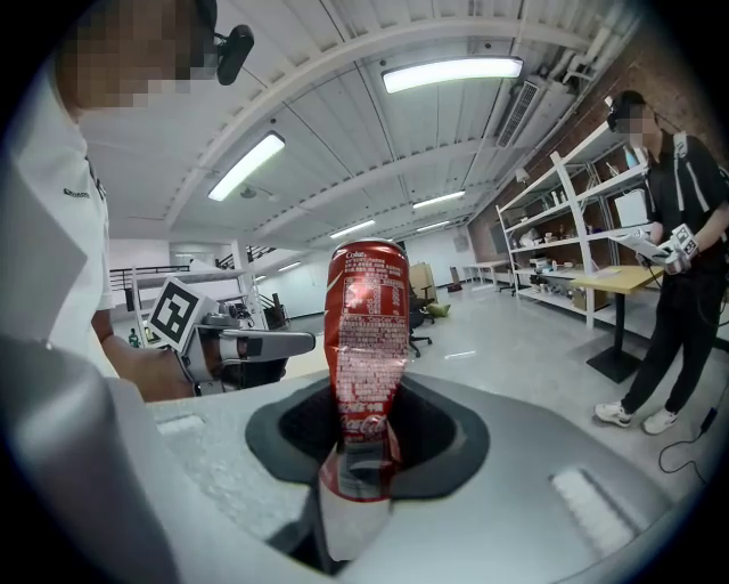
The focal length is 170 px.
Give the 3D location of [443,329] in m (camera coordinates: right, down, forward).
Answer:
(1.228, 0.704, 2.690)

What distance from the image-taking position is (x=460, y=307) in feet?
11.69

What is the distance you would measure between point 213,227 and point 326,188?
7.297 feet

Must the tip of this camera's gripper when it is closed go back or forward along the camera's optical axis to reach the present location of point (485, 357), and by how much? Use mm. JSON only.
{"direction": "forward", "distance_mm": 1446}

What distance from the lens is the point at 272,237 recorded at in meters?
3.81

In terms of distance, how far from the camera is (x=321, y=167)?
2.10 metres

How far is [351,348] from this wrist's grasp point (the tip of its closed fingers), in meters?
0.03

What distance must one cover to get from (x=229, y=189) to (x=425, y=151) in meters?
2.69

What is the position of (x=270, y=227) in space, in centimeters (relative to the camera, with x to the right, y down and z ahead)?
(-204.6, -122.0, 317.1)

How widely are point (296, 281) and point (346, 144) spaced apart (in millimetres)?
4054

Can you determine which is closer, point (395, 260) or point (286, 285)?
point (395, 260)

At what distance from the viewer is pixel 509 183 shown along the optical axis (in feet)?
9.02

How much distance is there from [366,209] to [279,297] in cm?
372.1

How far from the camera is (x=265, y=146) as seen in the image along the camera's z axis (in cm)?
112.2

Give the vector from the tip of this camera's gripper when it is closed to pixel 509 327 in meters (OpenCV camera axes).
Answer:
(1.902, 0.506, 1.821)

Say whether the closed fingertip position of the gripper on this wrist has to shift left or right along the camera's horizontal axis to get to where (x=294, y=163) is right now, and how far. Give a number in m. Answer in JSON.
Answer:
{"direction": "left", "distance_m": 0.974}

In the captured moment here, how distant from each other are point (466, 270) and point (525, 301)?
7.822 feet

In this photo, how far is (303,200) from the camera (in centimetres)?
281.9

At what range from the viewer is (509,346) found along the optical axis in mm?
1554

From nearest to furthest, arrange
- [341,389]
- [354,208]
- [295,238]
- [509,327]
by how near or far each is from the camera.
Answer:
[341,389]
[509,327]
[354,208]
[295,238]

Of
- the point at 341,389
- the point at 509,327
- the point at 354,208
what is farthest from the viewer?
the point at 354,208

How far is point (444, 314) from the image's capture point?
3.28 metres

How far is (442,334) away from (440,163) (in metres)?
2.93

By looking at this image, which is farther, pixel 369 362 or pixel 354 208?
pixel 354 208

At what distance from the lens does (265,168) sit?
5.739 ft

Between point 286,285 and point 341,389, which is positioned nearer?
point 341,389

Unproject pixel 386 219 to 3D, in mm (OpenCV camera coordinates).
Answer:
(466, -1837, 4526)
